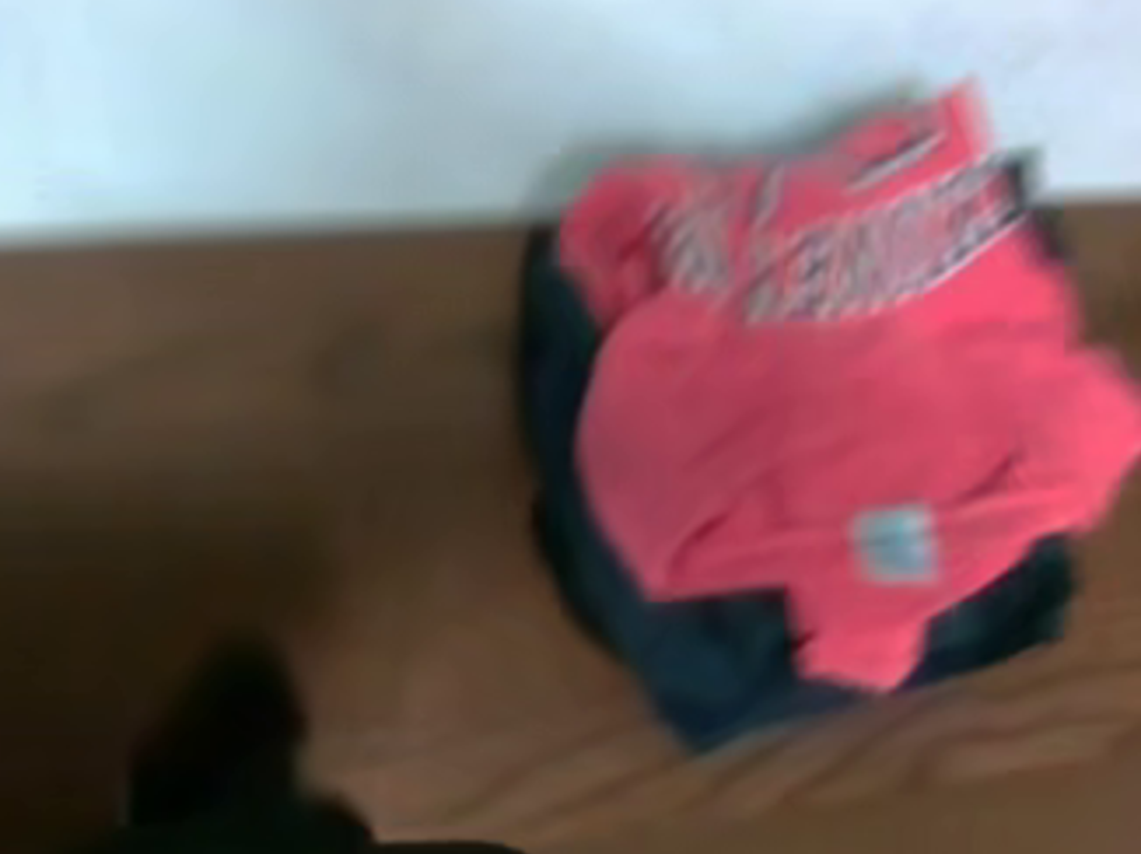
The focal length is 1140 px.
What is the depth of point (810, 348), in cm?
51.4
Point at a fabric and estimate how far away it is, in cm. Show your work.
Location: (859, 418)
Opposite edges: (695, 162), (963, 601)
Size in pixels = sqrt((963 - 695)^2 + (601 - 162)^2) = 514 px
Physical size ≈ 22.8 cm
Depth = focal length * physical size / size in pixels = 1140 * 22.8 / 514 = 50.6 cm
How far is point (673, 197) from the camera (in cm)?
49.3
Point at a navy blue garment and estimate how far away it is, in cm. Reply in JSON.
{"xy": [705, 649], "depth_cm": 50.3}
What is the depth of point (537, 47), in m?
0.535
